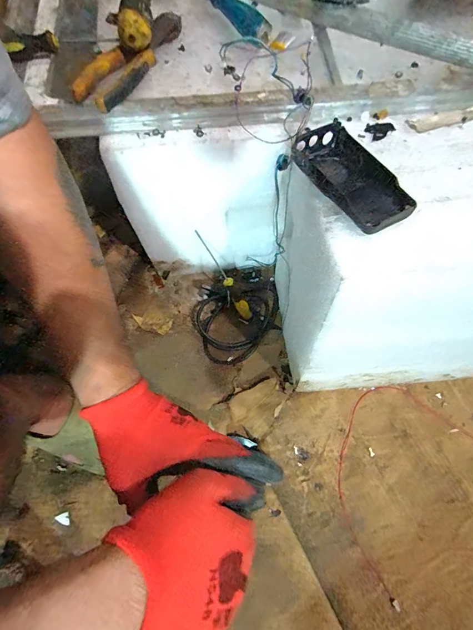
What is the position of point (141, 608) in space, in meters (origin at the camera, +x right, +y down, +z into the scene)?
(-0.055, 0.170, 0.184)

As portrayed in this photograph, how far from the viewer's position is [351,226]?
277mm

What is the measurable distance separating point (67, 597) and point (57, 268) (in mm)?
215

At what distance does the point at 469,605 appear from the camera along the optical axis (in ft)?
1.349

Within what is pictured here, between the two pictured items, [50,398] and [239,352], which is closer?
[50,398]

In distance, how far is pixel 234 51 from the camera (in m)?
0.371

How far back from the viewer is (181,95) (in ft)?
1.149

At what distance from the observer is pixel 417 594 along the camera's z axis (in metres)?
0.414

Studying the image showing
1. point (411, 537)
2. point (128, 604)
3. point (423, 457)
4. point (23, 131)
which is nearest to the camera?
point (128, 604)

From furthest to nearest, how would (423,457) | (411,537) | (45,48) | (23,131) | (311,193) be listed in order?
1. (423,457)
2. (411,537)
3. (45,48)
4. (311,193)
5. (23,131)

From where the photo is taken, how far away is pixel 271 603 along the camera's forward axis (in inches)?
16.82

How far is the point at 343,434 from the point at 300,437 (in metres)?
0.066

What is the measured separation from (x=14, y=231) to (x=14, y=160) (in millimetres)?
50

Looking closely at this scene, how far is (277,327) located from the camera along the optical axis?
0.560 meters

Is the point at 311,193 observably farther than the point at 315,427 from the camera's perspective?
No

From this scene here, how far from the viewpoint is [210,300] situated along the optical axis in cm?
59.2

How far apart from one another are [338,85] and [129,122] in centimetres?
23.9

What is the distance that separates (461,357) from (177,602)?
422 mm

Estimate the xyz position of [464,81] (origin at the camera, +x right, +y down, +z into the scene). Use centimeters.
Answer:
(25.9, -26.5, 36.0)

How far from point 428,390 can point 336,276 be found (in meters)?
0.386

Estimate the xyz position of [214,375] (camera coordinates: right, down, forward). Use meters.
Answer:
(-0.037, 0.101, 0.526)

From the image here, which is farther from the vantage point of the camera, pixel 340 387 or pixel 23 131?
pixel 340 387

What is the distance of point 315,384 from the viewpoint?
0.467 metres
